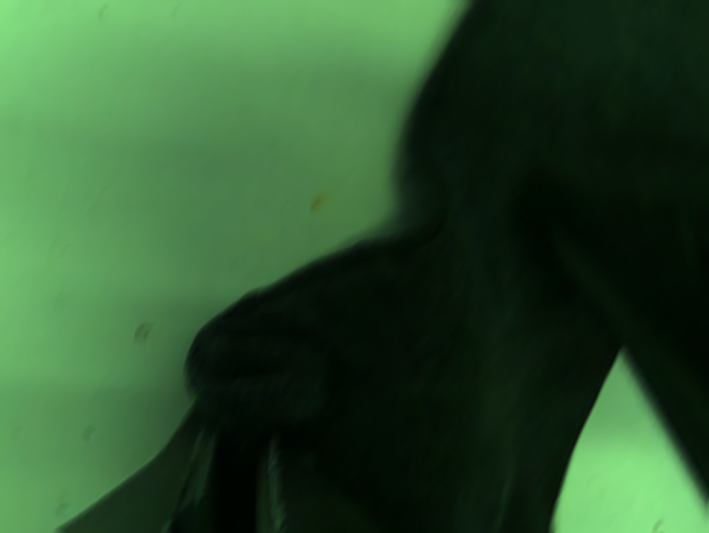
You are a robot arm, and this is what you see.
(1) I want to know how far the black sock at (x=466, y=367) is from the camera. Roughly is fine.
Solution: 176 mm
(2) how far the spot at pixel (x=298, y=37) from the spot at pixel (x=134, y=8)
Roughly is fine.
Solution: 31 mm
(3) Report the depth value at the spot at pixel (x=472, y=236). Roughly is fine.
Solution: 169 mm
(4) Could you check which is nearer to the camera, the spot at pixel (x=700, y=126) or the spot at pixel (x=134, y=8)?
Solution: The spot at pixel (x=134, y=8)
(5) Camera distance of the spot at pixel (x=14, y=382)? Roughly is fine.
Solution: 129 mm
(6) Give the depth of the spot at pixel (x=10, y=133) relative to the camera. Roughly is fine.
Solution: 119 mm
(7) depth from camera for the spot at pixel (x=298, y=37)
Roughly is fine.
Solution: 139 mm
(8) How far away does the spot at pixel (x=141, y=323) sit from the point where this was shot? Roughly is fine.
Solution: 138 mm
